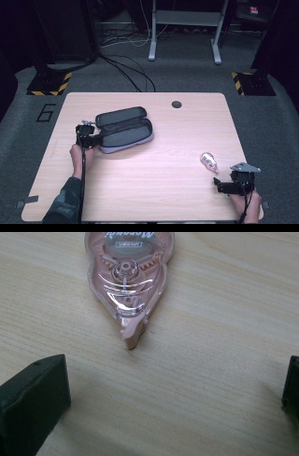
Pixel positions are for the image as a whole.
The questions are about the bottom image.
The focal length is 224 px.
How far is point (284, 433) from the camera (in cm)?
9.4
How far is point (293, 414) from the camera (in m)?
0.10
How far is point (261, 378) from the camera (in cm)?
10.5
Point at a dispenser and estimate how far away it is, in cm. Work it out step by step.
Location: (127, 276)
Endpoints: (90, 287), (165, 287)
Span in the image = 165 - 90 = 75 px
Physical span ≈ 3.9 cm
Distance = focal length * physical span / span in the image = 224 * 3.9 / 75 = 11.6 cm
